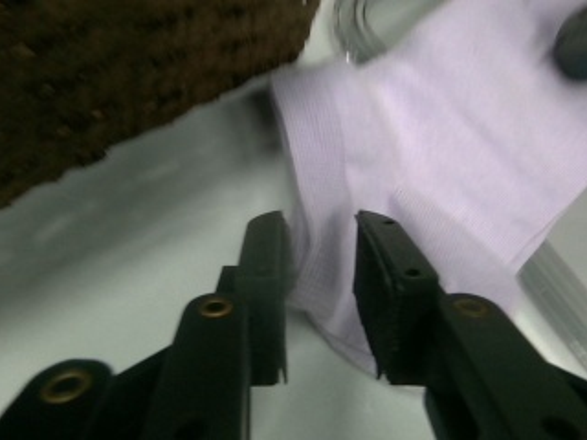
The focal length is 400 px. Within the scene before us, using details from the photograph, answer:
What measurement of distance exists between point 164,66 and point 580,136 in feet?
0.478

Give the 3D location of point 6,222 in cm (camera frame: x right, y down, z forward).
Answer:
(-8.0, 0.1, 10.8)

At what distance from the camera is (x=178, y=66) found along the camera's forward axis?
0.355 feet

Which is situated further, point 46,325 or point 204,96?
point 204,96

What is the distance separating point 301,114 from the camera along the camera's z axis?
107 mm

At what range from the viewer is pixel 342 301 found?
0.101m

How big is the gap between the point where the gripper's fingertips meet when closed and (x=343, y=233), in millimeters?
13

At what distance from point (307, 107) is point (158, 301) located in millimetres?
68

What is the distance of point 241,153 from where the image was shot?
0.131m

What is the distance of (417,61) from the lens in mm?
138

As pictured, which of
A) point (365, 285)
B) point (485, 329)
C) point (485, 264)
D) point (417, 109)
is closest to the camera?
point (485, 329)

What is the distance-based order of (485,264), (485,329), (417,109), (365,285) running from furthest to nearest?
(417,109) → (485,264) → (365,285) → (485,329)

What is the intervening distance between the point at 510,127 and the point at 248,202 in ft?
0.312

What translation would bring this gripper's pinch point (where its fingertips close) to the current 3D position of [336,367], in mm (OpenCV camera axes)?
(6, 35, 1)

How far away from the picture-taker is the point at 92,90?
0.316ft

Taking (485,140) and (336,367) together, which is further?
(485,140)

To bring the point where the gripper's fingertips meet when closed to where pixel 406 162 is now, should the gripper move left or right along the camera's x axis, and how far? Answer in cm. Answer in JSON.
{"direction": "right", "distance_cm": 2.8}

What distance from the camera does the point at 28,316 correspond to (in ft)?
0.335

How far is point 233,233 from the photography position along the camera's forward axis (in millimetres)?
122

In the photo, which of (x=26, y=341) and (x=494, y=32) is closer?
(x=26, y=341)

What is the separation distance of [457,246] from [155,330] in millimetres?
86

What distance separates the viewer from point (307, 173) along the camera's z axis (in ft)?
0.340

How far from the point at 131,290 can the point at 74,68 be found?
0.058 metres

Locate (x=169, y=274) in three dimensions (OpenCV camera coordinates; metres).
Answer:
(-0.036, 0.016, 0.114)

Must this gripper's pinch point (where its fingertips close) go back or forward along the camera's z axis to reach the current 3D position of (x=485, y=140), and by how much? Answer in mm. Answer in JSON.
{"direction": "forward", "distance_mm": 21}

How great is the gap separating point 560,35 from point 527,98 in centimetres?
2.7

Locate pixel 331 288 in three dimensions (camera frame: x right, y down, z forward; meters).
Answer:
(0.009, 0.017, 0.101)
